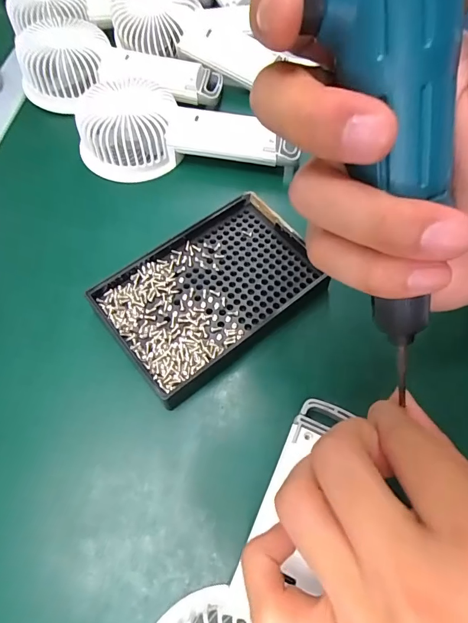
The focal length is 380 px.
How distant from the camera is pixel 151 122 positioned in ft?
0.97

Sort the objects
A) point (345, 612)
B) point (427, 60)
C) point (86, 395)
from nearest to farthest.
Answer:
point (427, 60) → point (345, 612) → point (86, 395)

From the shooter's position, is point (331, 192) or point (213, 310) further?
point (213, 310)

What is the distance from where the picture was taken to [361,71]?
0.10 metres

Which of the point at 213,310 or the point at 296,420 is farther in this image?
the point at 213,310

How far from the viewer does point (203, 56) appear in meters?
0.35

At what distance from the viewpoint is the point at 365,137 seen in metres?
0.10

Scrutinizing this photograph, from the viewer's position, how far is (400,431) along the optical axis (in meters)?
0.14

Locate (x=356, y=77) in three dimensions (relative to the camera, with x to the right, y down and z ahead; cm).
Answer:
(3.4, -6.5, 10.5)

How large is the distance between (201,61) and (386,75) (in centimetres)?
30.8

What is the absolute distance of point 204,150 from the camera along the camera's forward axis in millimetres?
302

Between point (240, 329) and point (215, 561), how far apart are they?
12.6 centimetres

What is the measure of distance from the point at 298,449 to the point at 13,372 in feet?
1.59

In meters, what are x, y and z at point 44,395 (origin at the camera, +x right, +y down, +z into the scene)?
(-0.271, 0.120, 0.543)

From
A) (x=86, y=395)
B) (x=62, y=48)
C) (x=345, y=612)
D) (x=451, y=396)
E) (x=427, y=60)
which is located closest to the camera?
(x=427, y=60)

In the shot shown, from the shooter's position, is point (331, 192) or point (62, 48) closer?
point (331, 192)

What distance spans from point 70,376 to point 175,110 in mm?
422

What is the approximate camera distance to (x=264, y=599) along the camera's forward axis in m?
0.13

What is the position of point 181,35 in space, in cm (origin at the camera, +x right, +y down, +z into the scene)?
(-4.7, -24.7, 34.1)

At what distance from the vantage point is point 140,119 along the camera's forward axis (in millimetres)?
295

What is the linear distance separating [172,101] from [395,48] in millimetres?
244

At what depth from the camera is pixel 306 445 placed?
196 mm

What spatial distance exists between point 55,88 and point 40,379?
0.39m
